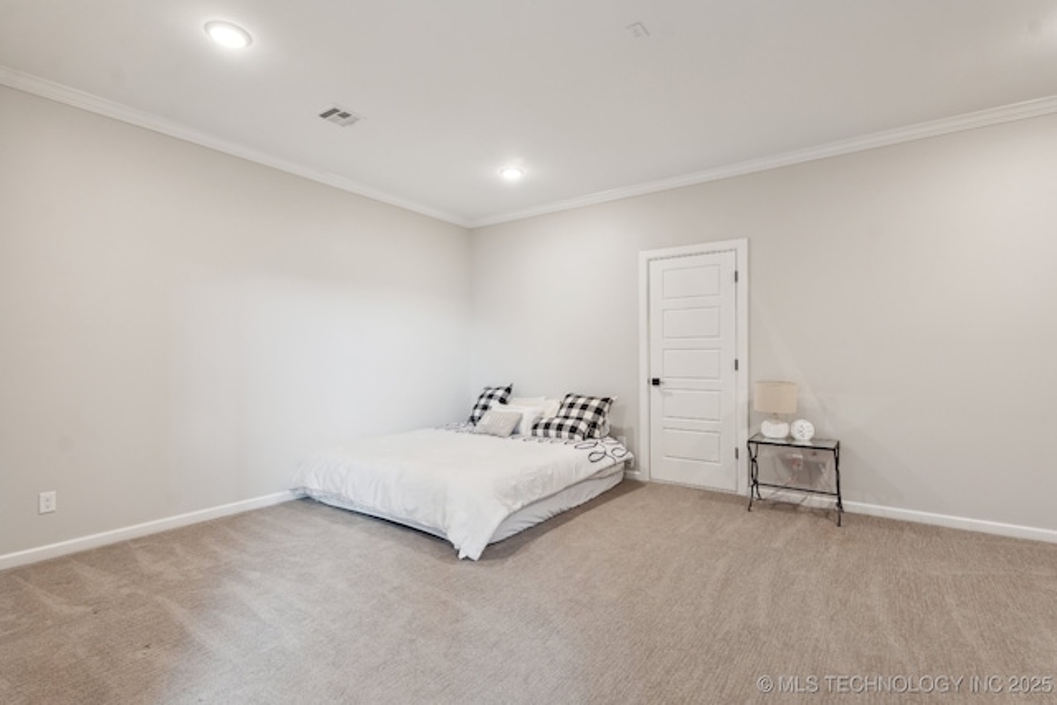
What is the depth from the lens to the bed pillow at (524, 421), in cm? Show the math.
Edges: (505, 409), (543, 409)
True span across the view ≈ 36.1 cm
Apparent span = 543 − 505 = 38 px
Focal length ≈ 500 px
Depth = focal length × true span ÷ apparent span = 500 × 36.1 ÷ 38 = 475.0 cm
